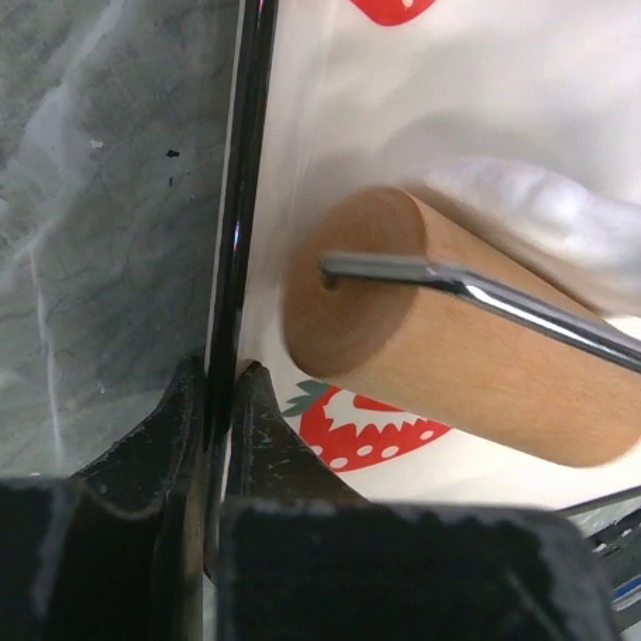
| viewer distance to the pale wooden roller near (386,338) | 10.5 cm |
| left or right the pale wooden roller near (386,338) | right |
